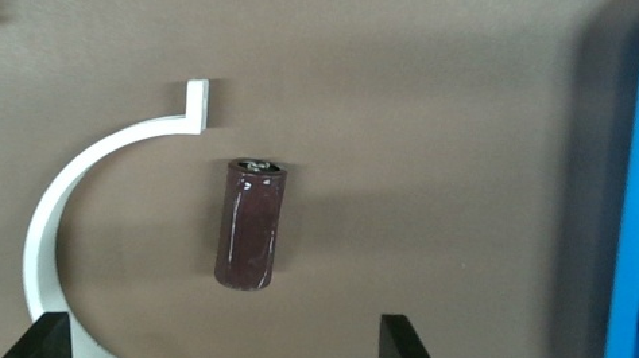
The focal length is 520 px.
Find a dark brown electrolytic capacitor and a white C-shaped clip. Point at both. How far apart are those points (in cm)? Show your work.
Dark brown electrolytic capacitor: pixel (255, 224), depth ≈ 25.4 cm
White C-shaped clip: pixel (42, 259), depth ≈ 26.6 cm
Offset in the image plane ≈ 11.1 cm
Depth offset = 26.6 - 25.4 = 1.2 cm
Total distance = √(offset in the image plane² + depth offset²) = √(11.1² + 1.2²) = 11.2 cm
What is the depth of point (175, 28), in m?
0.260
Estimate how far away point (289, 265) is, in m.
0.287
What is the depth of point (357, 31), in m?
0.262
